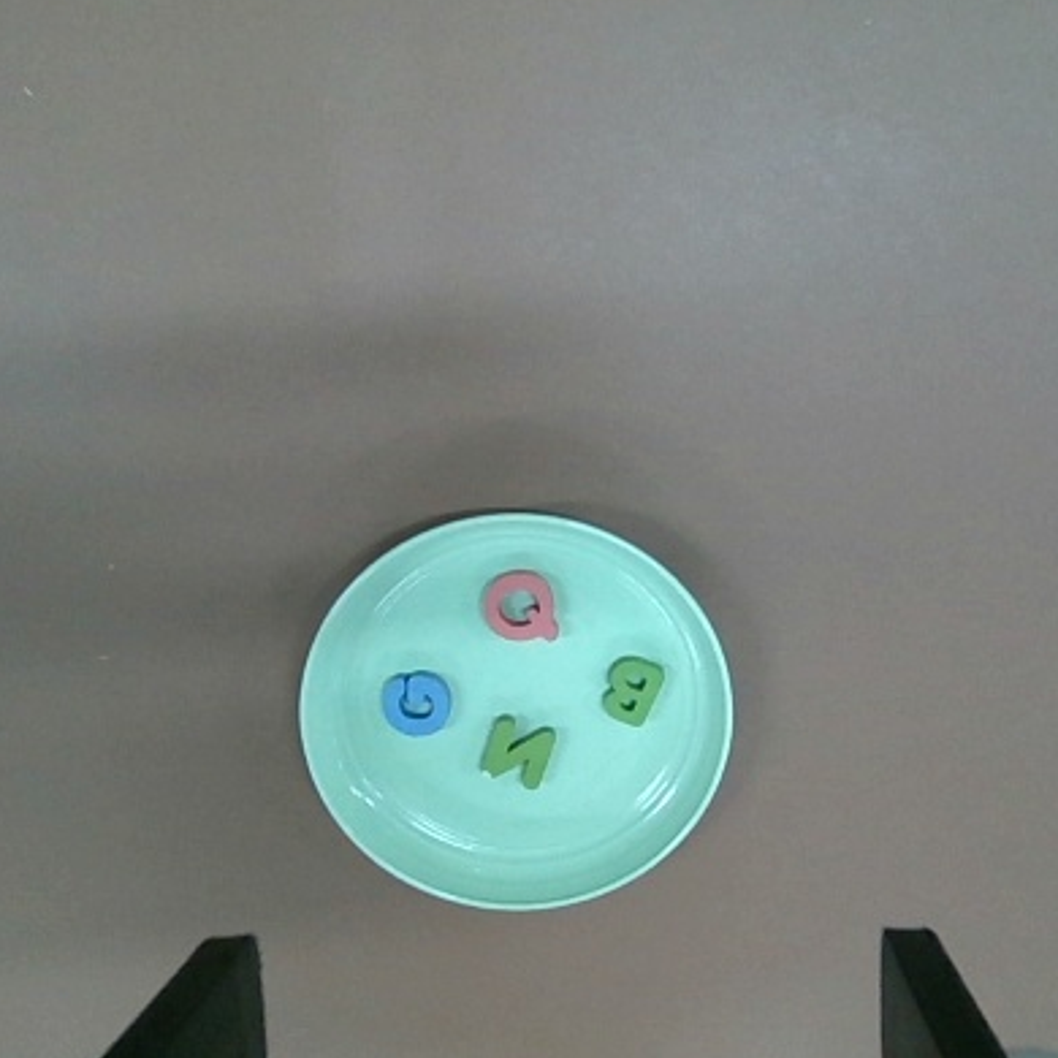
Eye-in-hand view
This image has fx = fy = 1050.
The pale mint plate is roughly 19.8 cm across.
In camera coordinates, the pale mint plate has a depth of 50.6 cm.
